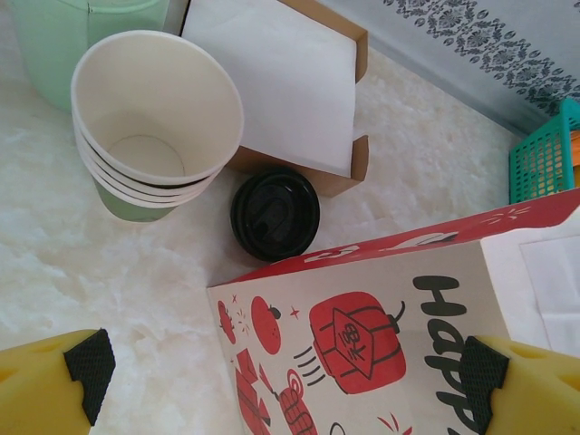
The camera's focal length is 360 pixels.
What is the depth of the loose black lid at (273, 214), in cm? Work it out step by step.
True span ≈ 9.1 cm
Opposite edges: (232, 227), (318, 201)
Apparent span = sqrt((318 - 232)^2 + (227 - 201)^2) = 90 px
Distance = focal length * true span / apparent span = 360 * 9.1 / 90 = 36.4 cm
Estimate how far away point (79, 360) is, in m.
0.082
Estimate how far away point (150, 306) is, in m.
0.306
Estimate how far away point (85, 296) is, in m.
0.286
